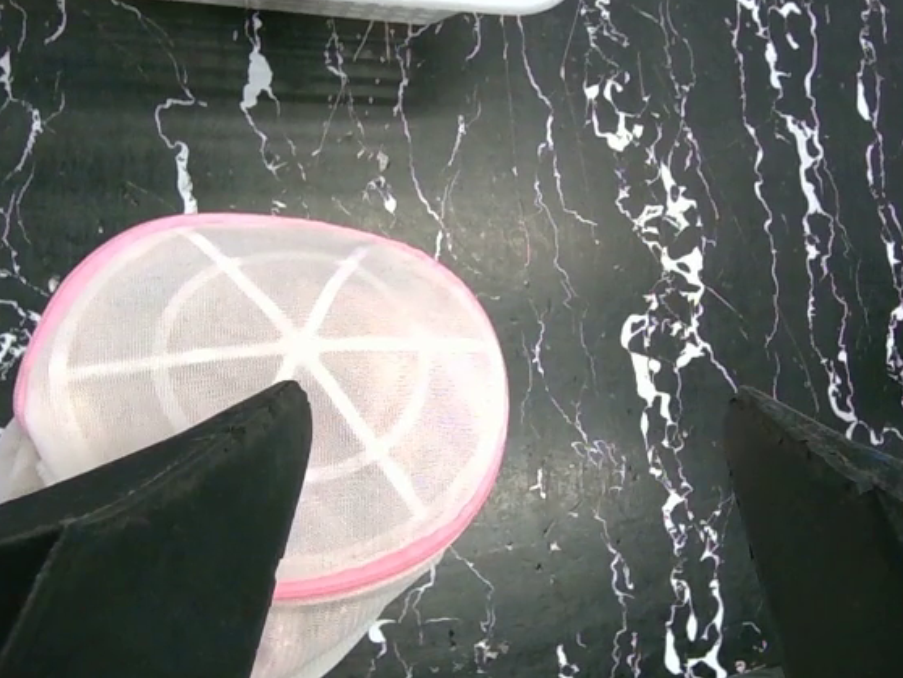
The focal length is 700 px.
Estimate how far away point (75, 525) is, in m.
0.075
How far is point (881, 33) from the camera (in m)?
0.461
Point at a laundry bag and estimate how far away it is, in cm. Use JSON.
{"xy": [217, 305], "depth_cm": 23.7}
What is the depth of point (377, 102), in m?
0.349
